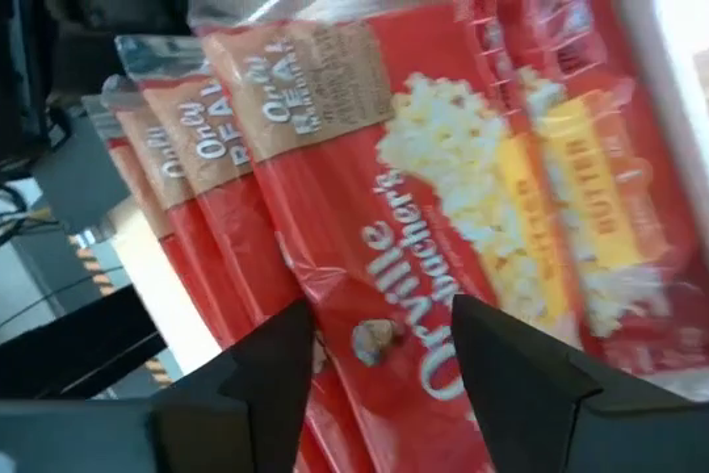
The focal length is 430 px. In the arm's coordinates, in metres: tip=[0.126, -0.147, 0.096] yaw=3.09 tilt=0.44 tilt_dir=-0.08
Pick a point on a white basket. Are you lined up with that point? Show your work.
White basket: at (672, 92)
Going straight down, the gripper lands at: (380, 313)
Error right in the image ≈ 0.072 m
Error up in the image ≈ 0.053 m
Image right, in the arm's axes = (cos(yaw), sin(yaw)) = (cos(3.09), sin(3.09)) = (-0.999, 0.052)
Image up, in the arm's axes = (-sin(yaw), cos(yaw)) = (-0.052, -0.999)
Move = error right · image right + error up · image up = 0.072 · (-0.999, 0.052) + 0.053 · (-0.052, -0.999) = (-0.075, -0.049) m
Goal = tip + move = (0.126, -0.147) + (-0.075, -0.049) = (0.051, -0.196) m
Distance to move = √((-0.075)² + (-0.049)²) = 0.090 m
Lined up (within 0.02 m)? 0.090 ≥ 0.02, so no
